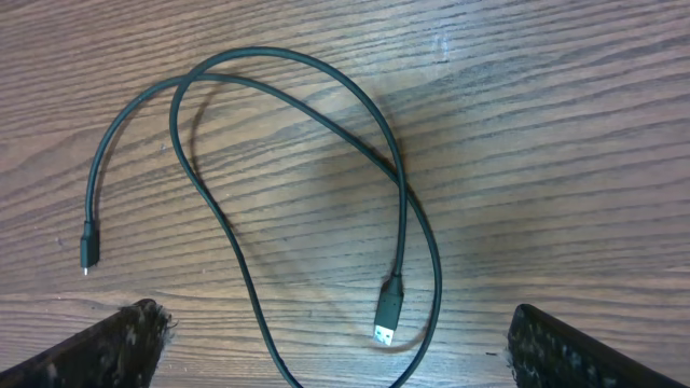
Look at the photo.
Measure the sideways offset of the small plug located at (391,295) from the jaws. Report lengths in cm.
right 3.0 cm
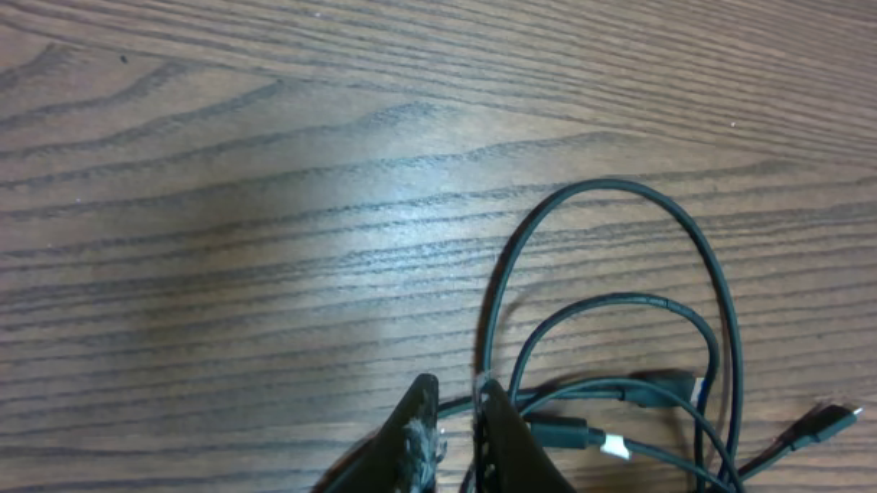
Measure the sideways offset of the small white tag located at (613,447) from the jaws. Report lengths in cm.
right 6.5 cm
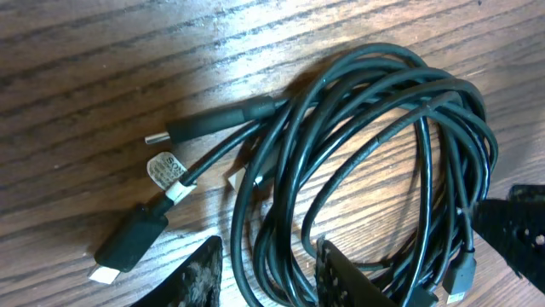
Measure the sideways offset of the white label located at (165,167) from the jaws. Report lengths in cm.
left 3.5 cm
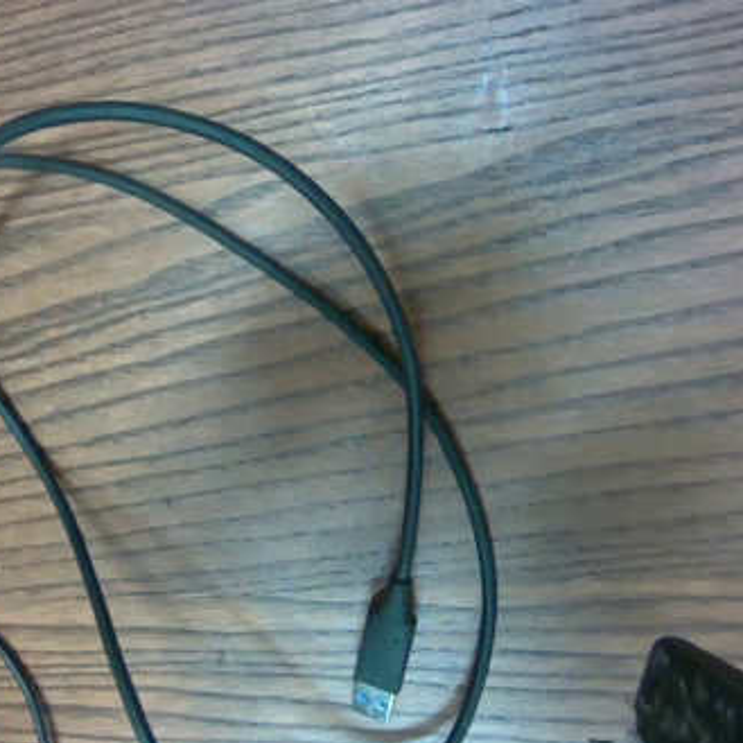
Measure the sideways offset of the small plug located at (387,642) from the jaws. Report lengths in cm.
right 2.9 cm
